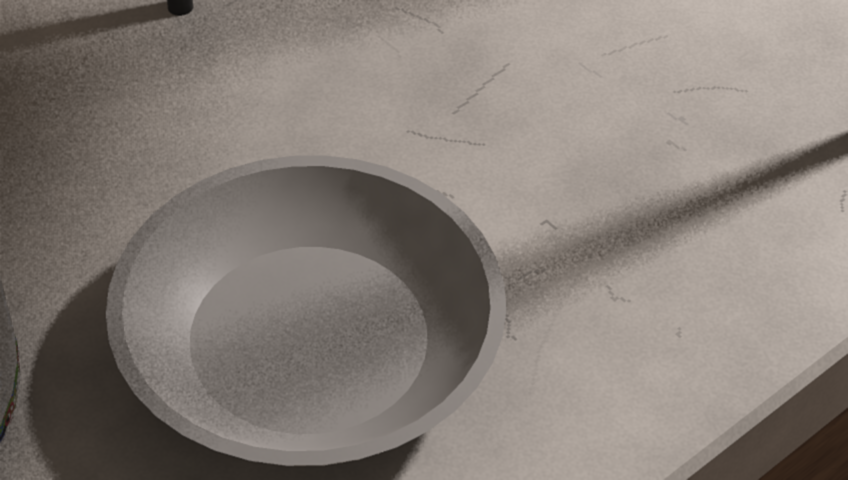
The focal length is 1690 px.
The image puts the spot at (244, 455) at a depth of 29.6 cm.
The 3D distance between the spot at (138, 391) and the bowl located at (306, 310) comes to 4.2 cm.
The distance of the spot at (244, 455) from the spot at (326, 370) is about 3.3 cm.
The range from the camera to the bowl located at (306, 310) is 33.3 cm.
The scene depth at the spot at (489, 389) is 32.7 cm.
